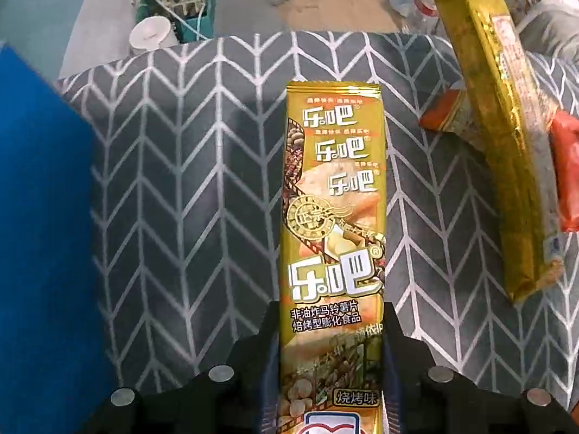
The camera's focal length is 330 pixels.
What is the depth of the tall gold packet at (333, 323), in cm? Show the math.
Physical size ≈ 3.2 cm
Edge pixels: (280, 322), (381, 325)
Size in pixels = √((381 − 280)² + (325 − 322)²) = 101 px
Depth = focal length × physical size / size in pixels = 330 × 3.2 / 101 = 10.5 cm
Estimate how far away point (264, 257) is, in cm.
19.0
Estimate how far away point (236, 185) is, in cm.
19.5
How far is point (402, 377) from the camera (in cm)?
7.8
